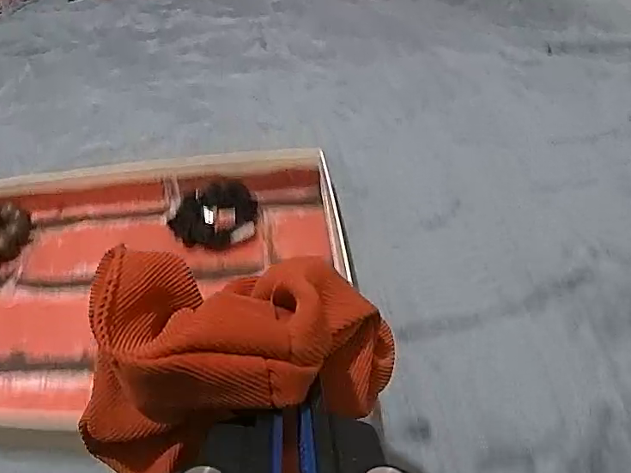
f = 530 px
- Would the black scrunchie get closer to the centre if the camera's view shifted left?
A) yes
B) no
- A
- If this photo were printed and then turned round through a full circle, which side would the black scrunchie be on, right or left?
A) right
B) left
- B
